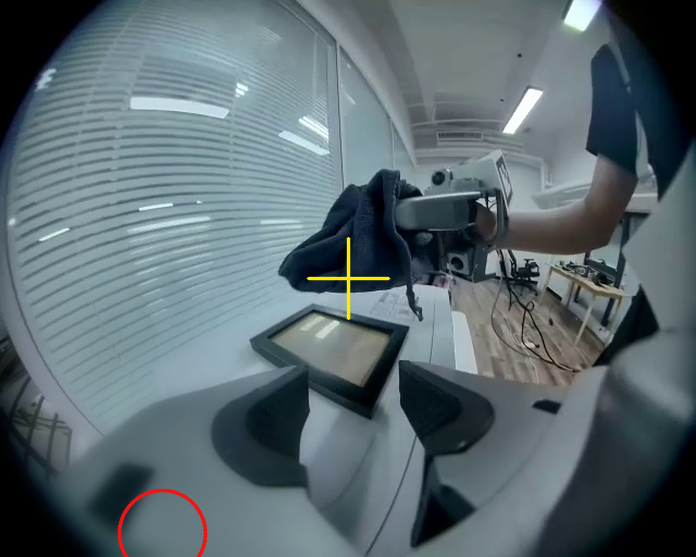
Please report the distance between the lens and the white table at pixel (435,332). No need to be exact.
18 centimetres
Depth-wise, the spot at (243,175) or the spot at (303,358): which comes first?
the spot at (303,358)
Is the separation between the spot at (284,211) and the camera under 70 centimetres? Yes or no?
yes
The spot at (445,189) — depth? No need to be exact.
16 centimetres
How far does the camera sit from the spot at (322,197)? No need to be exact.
66 centimetres
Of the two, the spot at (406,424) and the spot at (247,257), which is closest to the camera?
the spot at (406,424)
